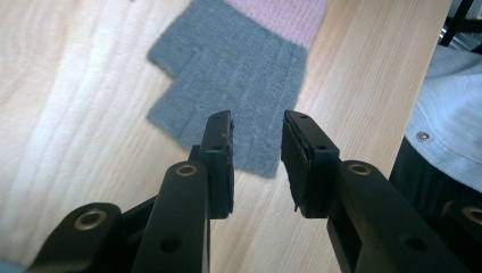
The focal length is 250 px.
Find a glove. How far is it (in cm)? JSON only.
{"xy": [230, 49], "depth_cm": 18.0}
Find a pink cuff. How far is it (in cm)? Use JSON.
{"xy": [291, 17], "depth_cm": 19.3}
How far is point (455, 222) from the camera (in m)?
0.061
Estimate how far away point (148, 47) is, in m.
0.169
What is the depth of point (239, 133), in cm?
17.3
